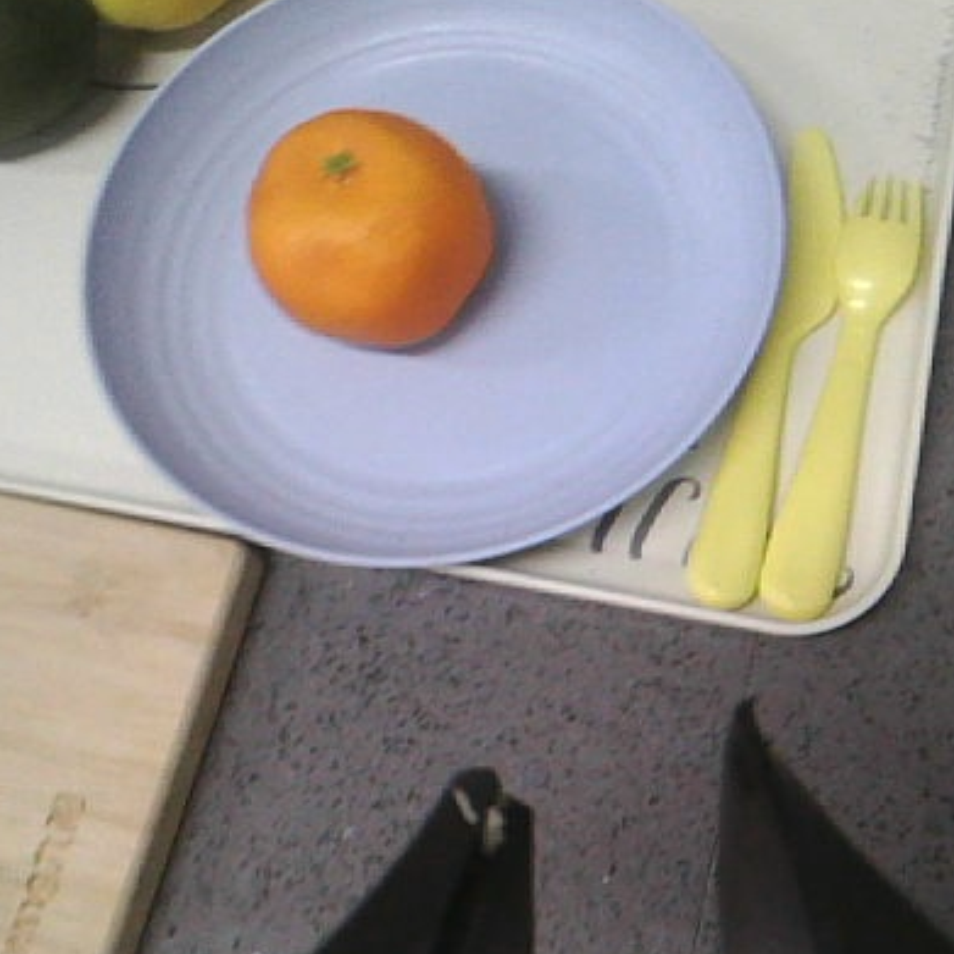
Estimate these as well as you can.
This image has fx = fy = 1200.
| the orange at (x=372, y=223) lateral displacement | Left 0.068 metres. |
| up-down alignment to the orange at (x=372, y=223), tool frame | Up 0.031 metres. |
